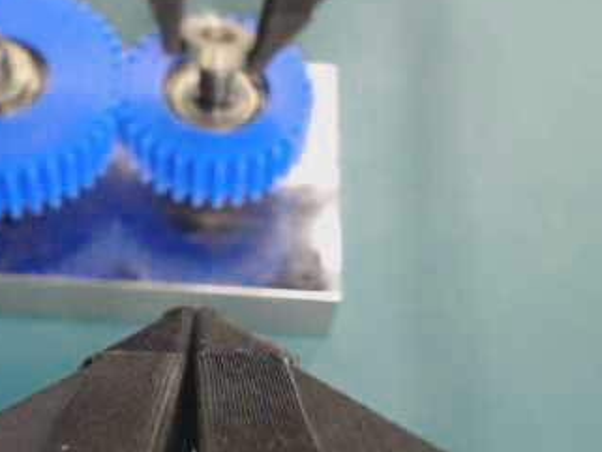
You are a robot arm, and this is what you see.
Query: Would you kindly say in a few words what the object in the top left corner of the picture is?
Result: A blue gear
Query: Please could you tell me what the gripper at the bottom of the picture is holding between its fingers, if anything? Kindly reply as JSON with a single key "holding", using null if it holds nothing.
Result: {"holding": null}
Query: Checking: how far is the shaft @ column 214, row 83 from my camera right now in cm? Just the number.
Result: 36.1
Query: Am I right that the spot at pixel column 90, row 239 is closer to the camera than the spot at pixel column 520, row 154, or not?
Result: Yes
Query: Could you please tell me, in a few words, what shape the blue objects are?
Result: Round with toothed edges
